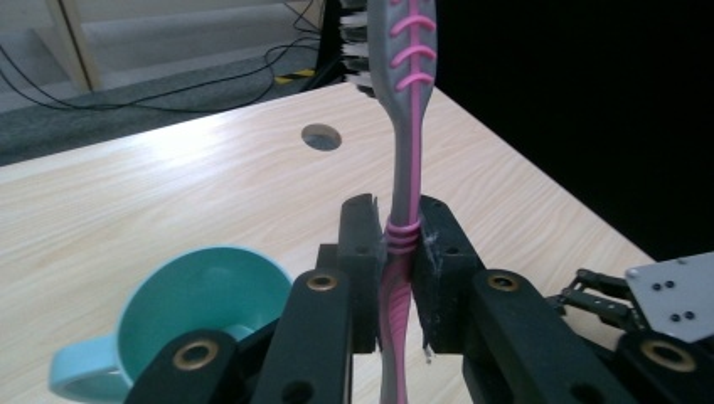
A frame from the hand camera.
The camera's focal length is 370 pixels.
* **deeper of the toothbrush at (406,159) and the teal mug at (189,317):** The teal mug.
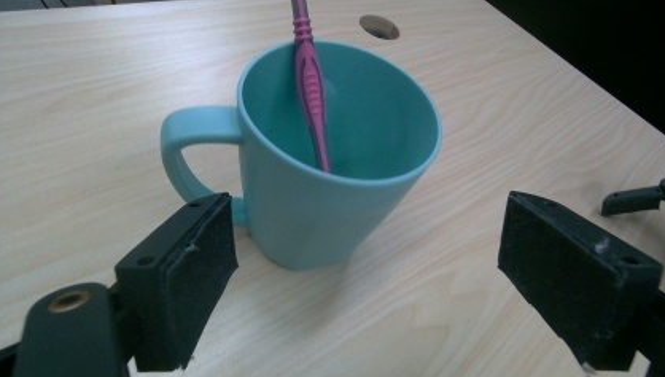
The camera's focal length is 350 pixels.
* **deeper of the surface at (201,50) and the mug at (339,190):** The surface at (201,50).
